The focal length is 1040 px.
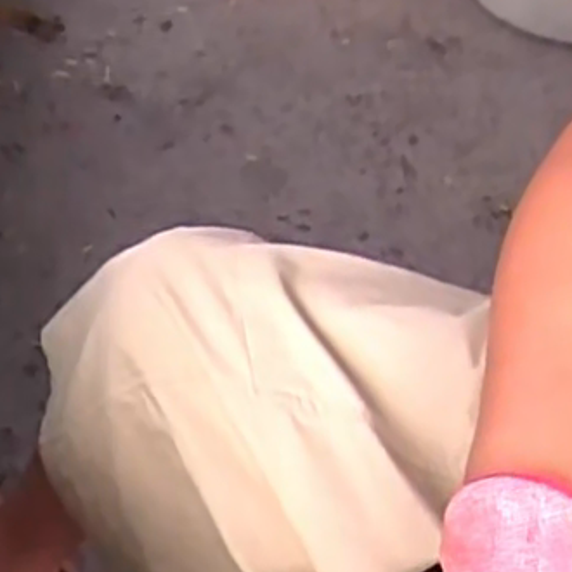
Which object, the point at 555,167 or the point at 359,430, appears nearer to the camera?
the point at 555,167

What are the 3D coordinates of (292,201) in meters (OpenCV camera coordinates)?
(0.007, -0.100, 1.223)

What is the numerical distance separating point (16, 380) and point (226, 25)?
0.562m

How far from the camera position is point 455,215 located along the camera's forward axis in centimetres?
123.8

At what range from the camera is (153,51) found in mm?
1342

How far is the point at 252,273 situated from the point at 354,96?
766 millimetres

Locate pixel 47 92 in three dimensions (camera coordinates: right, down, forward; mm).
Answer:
(-300, -243, 1287)

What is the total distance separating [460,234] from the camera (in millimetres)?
1226

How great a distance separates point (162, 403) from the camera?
1.996ft

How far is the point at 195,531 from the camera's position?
2.239ft

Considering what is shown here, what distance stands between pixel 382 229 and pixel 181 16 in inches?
16.28

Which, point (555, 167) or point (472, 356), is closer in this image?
point (555, 167)

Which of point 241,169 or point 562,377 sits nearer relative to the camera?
point 562,377

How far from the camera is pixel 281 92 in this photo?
131.0cm

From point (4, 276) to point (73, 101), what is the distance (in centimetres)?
30.0

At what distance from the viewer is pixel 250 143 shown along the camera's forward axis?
1.278 meters

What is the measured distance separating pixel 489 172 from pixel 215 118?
1.148 feet

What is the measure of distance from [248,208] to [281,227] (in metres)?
0.052

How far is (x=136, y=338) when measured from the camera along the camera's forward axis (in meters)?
0.621

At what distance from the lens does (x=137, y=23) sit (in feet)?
4.519

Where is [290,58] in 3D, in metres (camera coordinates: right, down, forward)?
(0.006, -0.299, 1.344)

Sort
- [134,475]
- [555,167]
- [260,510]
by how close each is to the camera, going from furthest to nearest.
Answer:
[134,475]
[260,510]
[555,167]

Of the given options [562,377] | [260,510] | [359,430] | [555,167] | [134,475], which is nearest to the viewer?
[562,377]
